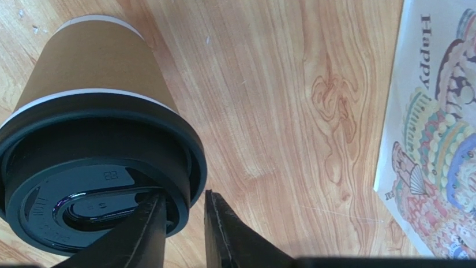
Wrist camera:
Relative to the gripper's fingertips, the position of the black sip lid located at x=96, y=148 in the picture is higher.
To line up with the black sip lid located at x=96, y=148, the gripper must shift left.
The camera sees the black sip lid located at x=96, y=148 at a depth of 12.2 centimetres.
